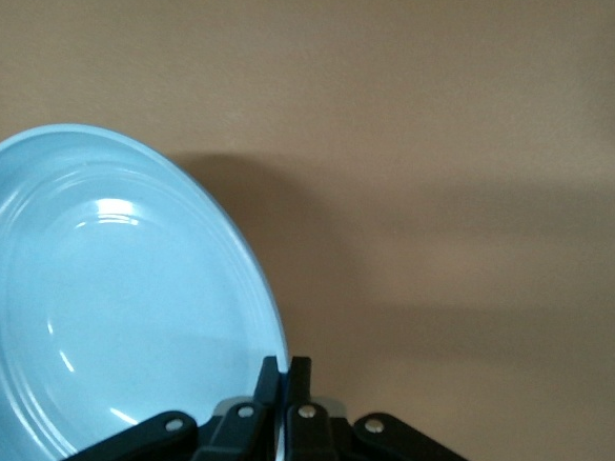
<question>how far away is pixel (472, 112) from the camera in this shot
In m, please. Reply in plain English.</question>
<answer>From where the picture was taken, pixel (472, 112) is about 0.226 m away.</answer>
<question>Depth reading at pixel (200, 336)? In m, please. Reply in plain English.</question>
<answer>Pixel (200, 336) sits 0.168 m from the camera.</answer>
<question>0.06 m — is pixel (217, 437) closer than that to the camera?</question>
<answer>no</answer>
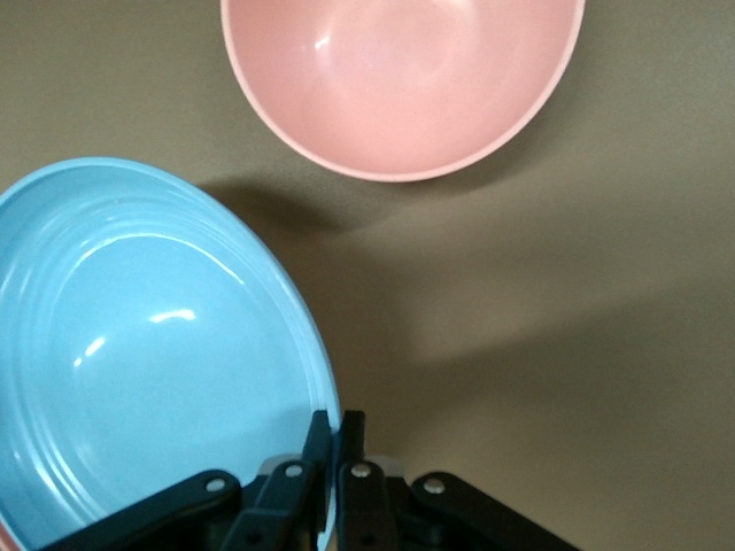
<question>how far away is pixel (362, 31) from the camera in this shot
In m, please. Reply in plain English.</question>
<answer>From where the picture was taken, pixel (362, 31) is about 0.209 m away.</answer>
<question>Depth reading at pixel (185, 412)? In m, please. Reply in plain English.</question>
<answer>Pixel (185, 412) sits 0.168 m from the camera.</answer>
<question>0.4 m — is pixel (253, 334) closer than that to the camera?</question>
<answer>yes</answer>
